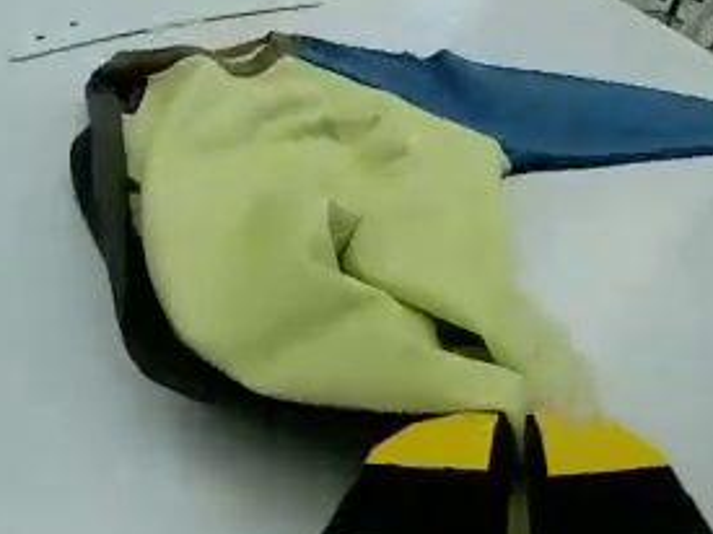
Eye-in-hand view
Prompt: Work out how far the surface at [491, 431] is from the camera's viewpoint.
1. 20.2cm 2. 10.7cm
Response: 2

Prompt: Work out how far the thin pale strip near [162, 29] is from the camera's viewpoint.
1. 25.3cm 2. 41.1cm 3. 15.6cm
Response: 2

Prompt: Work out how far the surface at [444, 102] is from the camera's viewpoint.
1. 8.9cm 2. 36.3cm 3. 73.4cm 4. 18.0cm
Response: 2

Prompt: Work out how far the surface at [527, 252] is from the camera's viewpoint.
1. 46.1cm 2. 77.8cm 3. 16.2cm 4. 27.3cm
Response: 4

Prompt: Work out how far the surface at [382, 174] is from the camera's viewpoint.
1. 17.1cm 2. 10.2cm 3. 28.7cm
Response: 3

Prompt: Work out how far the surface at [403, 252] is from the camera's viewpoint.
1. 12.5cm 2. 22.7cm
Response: 2

